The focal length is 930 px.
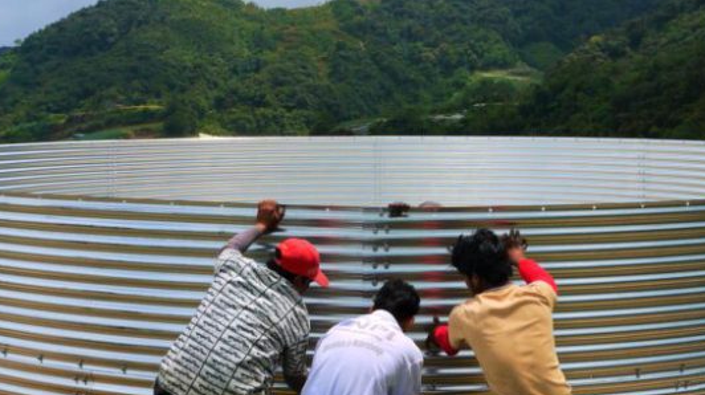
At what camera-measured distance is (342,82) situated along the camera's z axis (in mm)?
61799

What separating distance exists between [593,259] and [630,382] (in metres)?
0.75

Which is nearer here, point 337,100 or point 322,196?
point 322,196

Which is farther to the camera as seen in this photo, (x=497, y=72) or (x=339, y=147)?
(x=497, y=72)

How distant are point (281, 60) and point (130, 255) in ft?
195

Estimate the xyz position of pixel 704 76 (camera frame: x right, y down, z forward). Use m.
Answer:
(17.34, -5.98, 45.21)

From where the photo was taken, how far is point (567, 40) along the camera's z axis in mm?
70317

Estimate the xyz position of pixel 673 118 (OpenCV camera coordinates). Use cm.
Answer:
(1517, -373, 4345)

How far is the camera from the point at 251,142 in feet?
44.7

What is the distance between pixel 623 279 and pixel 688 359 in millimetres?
663

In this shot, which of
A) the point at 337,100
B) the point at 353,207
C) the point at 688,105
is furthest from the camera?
the point at 337,100

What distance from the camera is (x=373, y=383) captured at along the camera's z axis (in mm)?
4259

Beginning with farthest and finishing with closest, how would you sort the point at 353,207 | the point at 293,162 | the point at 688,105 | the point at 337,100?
the point at 337,100 > the point at 688,105 > the point at 293,162 > the point at 353,207

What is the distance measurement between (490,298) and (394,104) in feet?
187

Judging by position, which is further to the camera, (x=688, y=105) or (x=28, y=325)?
(x=688, y=105)

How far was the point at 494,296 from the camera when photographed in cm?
435

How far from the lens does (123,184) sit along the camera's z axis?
12302mm

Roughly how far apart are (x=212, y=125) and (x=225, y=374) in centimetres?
5104

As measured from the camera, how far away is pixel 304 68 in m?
62.5

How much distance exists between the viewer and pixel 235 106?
57144mm

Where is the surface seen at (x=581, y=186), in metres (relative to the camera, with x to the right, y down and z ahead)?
(3.05, -0.15, 12.36)

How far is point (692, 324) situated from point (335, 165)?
8.67m

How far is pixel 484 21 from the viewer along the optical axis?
7106 centimetres
